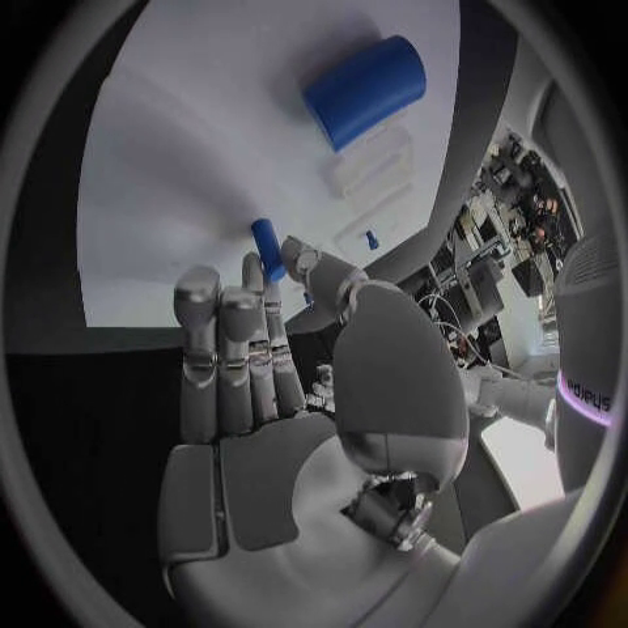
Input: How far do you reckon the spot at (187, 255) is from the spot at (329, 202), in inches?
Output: Somewhere around 5.1 in.
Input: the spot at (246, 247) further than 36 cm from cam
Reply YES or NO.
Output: NO.
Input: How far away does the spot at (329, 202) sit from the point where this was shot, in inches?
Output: 5.9 in.
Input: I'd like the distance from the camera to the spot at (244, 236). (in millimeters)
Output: Close to 140 mm.
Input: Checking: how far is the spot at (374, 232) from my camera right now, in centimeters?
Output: Maybe 22.4 cm.
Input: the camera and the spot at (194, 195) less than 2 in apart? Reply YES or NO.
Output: NO.
